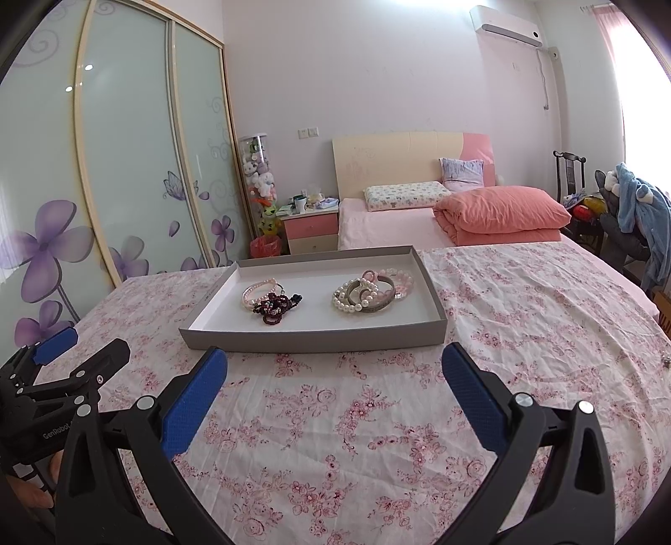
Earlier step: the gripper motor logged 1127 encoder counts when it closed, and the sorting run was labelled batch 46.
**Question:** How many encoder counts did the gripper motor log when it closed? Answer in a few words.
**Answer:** 1127 encoder counts

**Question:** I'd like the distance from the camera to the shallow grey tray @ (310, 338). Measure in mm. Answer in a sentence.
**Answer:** It's roughly 264 millimetres from the lens.

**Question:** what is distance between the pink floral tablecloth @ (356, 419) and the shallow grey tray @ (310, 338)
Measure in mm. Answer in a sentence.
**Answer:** The distance is about 99 millimetres.

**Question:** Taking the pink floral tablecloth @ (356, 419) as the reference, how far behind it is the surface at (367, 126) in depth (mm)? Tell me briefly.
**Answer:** 1786 millimetres more distance.

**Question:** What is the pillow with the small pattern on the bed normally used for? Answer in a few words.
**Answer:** Resting the head while sleeping

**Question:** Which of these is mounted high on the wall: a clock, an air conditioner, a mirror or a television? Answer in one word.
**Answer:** Conditioner

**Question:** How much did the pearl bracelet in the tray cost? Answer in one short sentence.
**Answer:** I can't tell its price from the photo.

